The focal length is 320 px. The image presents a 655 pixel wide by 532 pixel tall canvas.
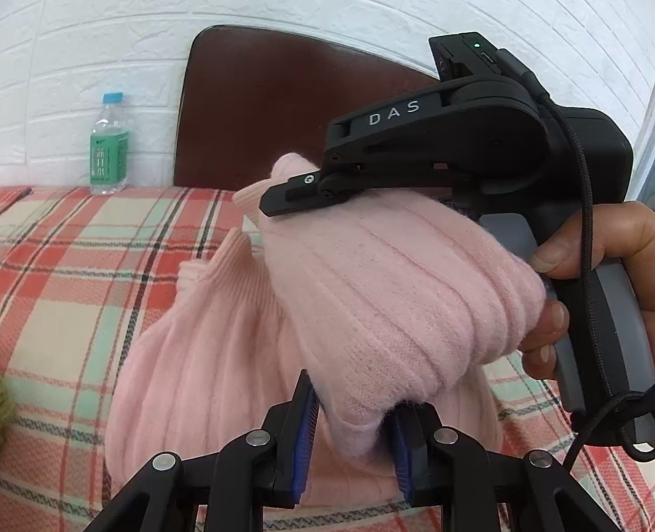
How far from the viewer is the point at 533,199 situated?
0.110 m

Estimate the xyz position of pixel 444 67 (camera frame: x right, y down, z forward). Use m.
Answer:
(0.059, -0.108, 0.137)

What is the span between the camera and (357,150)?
0.375 feet

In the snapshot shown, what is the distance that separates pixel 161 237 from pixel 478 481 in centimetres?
34.5

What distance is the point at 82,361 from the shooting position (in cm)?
17.3

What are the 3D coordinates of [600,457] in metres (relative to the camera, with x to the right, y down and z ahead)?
(0.273, 0.186, 0.181)

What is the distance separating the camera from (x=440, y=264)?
0.100 meters

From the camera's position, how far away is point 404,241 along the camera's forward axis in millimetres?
112

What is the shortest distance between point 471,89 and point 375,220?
2.53 inches

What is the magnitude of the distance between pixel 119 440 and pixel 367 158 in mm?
164

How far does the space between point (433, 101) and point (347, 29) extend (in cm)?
40.3

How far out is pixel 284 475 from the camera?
2.50 inches

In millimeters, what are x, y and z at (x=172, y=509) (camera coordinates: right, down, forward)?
(-37, 54, 50)

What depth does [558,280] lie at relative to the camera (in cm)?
9.7

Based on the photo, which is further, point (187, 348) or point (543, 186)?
point (187, 348)

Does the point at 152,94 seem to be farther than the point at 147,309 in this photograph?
Yes

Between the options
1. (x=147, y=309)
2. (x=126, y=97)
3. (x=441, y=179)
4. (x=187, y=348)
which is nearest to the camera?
(x=441, y=179)

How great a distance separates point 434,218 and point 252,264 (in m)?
0.179

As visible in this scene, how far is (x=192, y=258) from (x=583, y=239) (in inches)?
12.05

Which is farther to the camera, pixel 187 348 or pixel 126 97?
pixel 126 97

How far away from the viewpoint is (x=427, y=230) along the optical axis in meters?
0.112

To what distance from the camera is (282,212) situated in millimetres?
163

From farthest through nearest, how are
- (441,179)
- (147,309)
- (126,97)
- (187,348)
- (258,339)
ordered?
1. (126,97)
2. (147,309)
3. (258,339)
4. (187,348)
5. (441,179)
